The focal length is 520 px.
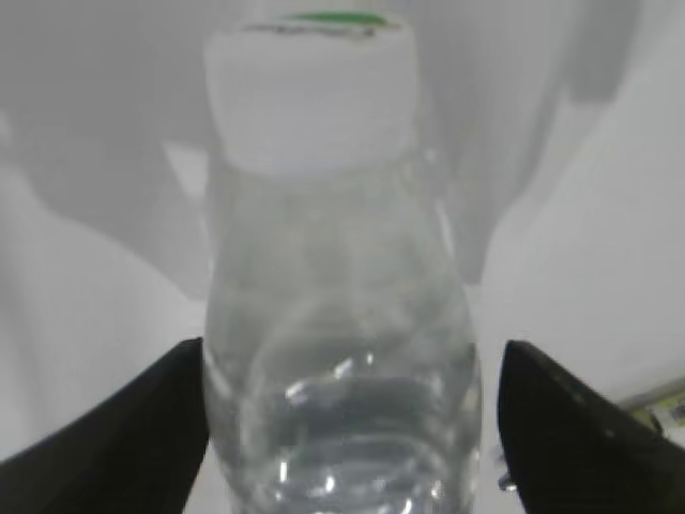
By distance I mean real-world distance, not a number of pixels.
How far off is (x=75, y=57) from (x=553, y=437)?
11.5 cm

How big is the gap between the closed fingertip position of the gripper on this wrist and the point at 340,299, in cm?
2.5

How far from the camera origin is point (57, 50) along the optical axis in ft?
0.344

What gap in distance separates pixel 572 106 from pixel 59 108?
0.109 metres

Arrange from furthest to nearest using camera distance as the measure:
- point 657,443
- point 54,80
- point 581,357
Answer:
1. point 581,357
2. point 54,80
3. point 657,443

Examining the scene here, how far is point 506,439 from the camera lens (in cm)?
11.5

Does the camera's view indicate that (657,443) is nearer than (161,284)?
Yes

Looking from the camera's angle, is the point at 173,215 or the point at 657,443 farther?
the point at 173,215

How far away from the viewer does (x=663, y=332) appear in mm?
154

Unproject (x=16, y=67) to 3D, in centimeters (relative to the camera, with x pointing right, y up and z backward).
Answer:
(-6.5, 3.4, -10.6)

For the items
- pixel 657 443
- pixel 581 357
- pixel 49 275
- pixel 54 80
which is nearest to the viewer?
pixel 657 443

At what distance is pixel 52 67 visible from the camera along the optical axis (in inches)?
4.20

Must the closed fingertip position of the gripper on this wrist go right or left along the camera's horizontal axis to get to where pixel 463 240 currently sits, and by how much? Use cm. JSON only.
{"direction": "right", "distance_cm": 2.8}

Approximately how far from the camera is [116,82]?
109 mm

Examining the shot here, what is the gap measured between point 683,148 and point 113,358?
15.5cm

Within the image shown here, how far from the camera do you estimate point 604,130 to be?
0.119 meters

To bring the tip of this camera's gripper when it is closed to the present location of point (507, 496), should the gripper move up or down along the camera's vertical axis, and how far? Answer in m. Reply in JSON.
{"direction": "down", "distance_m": 0.060}

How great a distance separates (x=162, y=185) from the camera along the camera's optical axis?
0.398 feet

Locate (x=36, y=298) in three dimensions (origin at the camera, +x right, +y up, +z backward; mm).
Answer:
(-79, -16, -137)

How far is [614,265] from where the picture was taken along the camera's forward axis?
14.0cm

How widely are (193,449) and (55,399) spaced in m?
0.073

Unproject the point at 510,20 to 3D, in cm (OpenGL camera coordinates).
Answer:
(3.3, 4.3, -10.6)

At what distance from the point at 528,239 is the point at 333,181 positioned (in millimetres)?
52

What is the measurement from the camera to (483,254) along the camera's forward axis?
13.6 centimetres

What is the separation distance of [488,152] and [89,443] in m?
0.096

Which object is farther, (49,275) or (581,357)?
(581,357)

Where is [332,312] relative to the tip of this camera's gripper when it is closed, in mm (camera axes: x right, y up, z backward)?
(-5, 16, -17)
